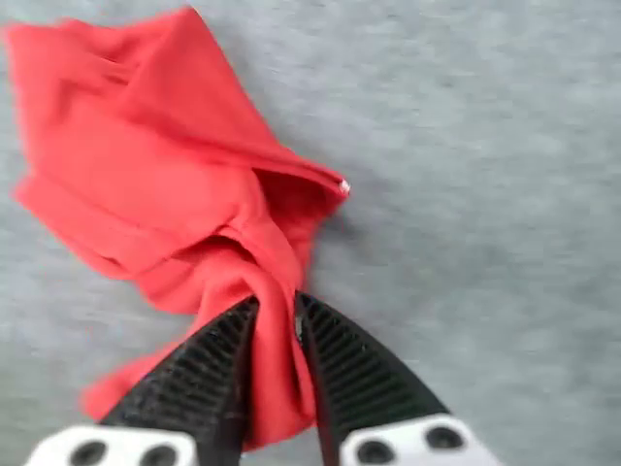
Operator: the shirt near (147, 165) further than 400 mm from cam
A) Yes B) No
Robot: B
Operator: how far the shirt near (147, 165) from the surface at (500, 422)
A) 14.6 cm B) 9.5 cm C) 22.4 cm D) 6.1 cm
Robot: C
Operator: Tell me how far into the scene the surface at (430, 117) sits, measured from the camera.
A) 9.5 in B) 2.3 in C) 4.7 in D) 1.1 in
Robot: A
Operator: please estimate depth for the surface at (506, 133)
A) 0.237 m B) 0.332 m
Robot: A
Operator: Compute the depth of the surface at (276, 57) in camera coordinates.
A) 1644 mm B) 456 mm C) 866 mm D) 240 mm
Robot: D
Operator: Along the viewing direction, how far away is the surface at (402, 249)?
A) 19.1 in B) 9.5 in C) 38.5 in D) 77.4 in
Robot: B
